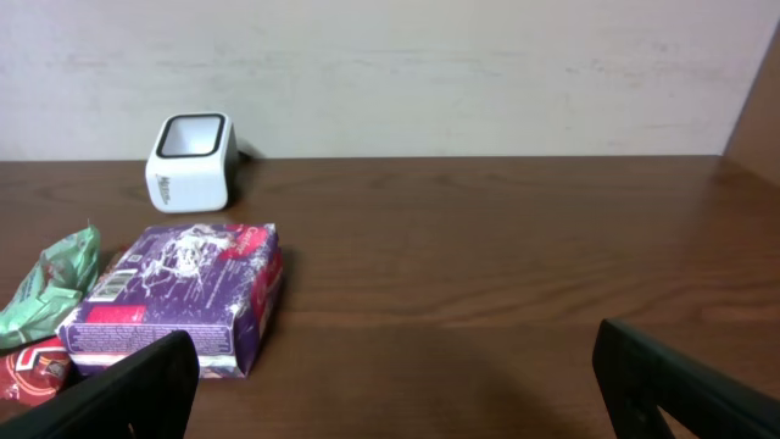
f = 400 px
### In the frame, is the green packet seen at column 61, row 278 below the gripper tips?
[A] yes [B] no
B

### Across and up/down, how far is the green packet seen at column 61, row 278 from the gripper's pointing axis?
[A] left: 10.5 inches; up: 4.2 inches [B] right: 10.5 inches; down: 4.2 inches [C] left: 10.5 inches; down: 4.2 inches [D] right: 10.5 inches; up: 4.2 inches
C

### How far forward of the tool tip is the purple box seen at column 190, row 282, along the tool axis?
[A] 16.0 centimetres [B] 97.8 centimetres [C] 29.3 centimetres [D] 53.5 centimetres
A

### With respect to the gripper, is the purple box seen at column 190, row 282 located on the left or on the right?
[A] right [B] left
B

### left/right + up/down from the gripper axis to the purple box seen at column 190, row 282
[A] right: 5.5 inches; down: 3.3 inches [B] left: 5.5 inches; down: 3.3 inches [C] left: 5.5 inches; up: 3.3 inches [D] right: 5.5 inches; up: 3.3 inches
B

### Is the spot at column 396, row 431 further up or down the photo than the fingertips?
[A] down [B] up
A

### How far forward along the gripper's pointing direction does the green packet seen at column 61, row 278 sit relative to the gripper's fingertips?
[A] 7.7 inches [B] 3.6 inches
A

